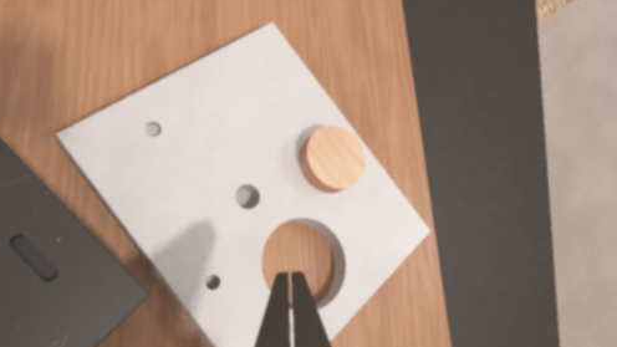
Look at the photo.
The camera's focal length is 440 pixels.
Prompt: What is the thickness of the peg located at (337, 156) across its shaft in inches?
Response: 1.1 inches

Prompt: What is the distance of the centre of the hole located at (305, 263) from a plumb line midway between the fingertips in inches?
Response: 1.2 inches

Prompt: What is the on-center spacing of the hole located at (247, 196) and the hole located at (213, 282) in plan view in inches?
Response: 1.4 inches

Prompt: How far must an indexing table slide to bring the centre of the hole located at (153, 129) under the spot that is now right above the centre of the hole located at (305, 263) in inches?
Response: 3.2 inches

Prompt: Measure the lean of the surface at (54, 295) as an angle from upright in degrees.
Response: 90°

